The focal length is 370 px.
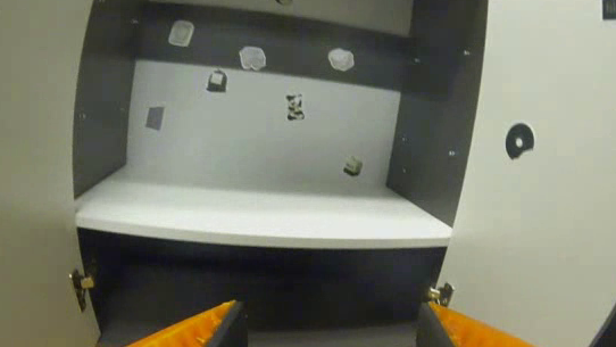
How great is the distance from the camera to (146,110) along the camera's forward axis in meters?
0.583

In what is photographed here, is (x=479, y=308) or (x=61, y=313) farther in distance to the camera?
(x=479, y=308)

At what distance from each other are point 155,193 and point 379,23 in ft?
1.667

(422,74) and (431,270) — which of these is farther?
(422,74)

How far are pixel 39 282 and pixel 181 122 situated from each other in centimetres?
41.2

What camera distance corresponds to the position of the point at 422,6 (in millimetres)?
572

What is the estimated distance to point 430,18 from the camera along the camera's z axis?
0.545 metres

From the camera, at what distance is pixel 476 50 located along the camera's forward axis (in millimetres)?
417

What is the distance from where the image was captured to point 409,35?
623mm

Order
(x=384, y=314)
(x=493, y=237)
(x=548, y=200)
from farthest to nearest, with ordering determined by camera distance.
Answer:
(x=384, y=314) > (x=493, y=237) > (x=548, y=200)

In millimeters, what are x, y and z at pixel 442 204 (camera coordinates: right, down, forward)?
(190, 51, 489)

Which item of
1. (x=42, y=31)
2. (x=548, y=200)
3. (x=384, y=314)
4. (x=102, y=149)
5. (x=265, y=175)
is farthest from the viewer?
(x=265, y=175)

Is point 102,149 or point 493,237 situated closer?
point 493,237

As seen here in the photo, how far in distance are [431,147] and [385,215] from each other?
0.140m

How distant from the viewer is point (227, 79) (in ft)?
1.948

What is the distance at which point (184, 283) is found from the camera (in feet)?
1.845

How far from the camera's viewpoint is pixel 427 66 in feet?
1.811

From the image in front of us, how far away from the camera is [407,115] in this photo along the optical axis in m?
0.617

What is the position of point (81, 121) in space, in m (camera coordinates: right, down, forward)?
(-0.266, -0.064, 0.362)

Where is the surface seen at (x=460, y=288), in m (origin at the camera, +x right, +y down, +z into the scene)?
(0.187, 0.166, 0.405)

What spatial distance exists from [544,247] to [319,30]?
0.523 meters

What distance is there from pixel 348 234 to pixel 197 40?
1.440 ft

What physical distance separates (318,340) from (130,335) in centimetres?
26.2
